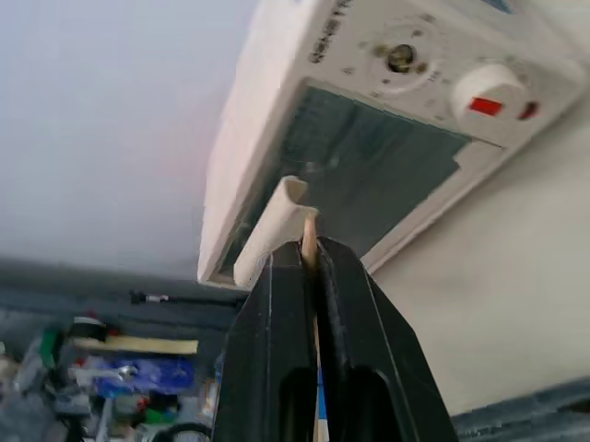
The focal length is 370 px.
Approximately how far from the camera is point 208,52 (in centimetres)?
42.6

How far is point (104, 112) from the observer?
0.500 metres

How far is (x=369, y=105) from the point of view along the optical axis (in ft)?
0.769

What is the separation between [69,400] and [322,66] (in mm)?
1209

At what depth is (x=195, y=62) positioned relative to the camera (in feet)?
1.431

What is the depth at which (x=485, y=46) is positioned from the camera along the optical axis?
19.5cm

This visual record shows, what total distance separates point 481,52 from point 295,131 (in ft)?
0.393

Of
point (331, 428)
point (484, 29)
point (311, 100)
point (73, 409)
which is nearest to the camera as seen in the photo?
point (331, 428)

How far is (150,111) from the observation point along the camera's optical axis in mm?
496

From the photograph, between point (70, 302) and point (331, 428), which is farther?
point (70, 302)

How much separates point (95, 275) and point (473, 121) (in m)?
0.891

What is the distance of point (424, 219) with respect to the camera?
323mm

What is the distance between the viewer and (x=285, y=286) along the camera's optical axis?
0.071m

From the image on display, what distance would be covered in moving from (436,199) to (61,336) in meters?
0.941

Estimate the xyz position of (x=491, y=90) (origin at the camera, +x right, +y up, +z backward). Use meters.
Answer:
(0.111, 0.071, -0.198)

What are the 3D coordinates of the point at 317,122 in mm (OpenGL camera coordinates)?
(19, 67, -250)

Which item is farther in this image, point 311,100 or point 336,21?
point 311,100

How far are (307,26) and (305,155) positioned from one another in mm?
94

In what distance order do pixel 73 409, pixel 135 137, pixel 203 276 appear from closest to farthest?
pixel 203 276
pixel 135 137
pixel 73 409

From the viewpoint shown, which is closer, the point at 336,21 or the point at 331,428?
the point at 331,428

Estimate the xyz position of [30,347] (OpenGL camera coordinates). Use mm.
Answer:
(-635, -313, -886)

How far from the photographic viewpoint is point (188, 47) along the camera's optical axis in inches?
16.61

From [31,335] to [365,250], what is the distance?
91.4 centimetres
